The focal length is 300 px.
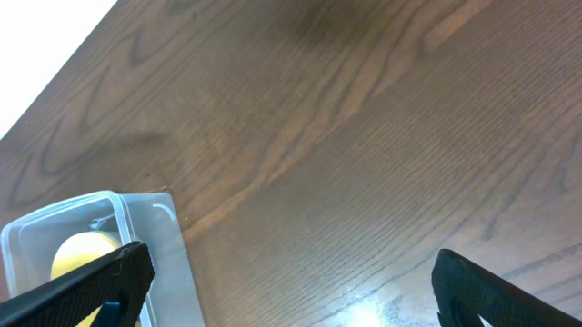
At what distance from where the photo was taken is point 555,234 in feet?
0.87

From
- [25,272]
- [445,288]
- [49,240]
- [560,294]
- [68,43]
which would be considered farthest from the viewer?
[68,43]

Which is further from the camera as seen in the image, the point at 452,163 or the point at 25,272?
the point at 25,272

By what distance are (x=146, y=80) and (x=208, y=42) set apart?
10.4 centimetres

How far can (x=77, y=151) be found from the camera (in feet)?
1.44

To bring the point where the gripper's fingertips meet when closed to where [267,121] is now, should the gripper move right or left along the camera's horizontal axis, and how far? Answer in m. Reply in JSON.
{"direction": "left", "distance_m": 0.024}

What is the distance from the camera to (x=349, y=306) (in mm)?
320

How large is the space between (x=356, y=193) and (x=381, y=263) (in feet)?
0.26

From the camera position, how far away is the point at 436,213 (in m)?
0.29

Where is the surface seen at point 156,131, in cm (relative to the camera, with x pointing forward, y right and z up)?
(39.5, -17.7, 4.2)

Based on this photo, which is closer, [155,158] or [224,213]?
[224,213]

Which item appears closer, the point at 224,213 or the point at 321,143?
the point at 321,143

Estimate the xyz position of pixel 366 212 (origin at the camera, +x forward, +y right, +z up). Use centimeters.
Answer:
(31.5, 8.4, -5.3)

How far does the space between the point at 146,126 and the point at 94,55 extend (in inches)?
5.69

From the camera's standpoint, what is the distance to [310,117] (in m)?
0.33

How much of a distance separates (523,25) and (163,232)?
43.3cm

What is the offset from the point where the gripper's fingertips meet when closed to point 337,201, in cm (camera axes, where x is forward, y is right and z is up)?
(23.0, 5.4, -0.8)

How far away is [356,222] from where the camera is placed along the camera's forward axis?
318mm

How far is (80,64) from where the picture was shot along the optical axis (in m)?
0.44

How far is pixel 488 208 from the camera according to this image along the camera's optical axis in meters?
0.28

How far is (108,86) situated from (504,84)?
0.49m

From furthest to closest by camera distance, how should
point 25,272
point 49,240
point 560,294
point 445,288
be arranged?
point 49,240 → point 25,272 → point 560,294 → point 445,288

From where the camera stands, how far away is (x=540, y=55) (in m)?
0.27

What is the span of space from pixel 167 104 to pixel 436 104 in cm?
32.4

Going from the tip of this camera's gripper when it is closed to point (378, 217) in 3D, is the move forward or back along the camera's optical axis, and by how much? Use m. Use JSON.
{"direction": "forward", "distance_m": 0.217}

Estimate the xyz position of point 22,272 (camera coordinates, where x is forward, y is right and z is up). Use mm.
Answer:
(340, -309, -129)

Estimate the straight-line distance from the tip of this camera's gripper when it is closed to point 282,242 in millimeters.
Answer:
255
